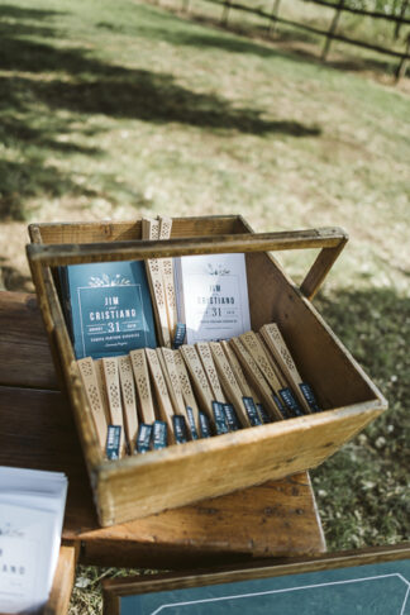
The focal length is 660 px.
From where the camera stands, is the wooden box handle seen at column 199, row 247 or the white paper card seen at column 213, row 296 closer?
wooden box handle
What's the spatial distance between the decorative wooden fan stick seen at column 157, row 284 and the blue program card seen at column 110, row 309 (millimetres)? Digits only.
85
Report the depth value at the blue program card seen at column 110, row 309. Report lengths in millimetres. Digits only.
981
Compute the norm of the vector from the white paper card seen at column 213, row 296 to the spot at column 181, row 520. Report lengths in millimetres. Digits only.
354
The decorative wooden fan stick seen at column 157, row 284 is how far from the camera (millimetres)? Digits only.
1014
